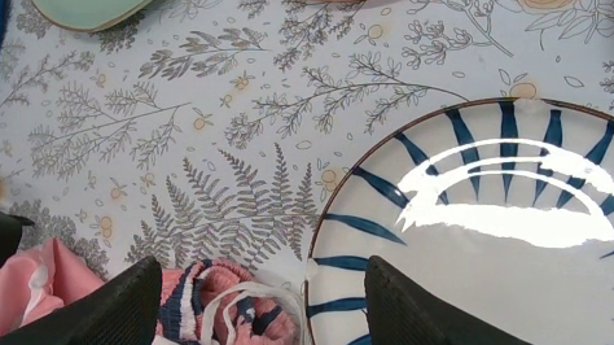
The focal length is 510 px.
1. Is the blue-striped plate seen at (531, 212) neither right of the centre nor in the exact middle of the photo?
no
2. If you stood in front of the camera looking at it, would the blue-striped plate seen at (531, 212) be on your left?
yes
